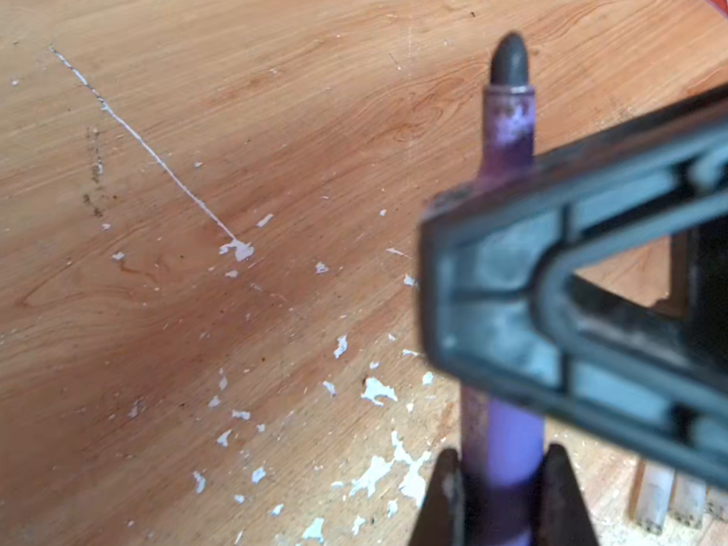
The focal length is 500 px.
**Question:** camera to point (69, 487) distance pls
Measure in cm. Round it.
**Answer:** Approximately 26 cm

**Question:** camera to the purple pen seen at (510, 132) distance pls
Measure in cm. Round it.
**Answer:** Approximately 7 cm

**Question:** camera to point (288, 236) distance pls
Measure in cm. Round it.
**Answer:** Approximately 31 cm

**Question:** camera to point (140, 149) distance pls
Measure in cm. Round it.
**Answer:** Approximately 33 cm

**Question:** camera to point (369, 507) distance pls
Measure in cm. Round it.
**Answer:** Approximately 26 cm

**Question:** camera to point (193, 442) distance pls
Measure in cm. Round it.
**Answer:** Approximately 27 cm

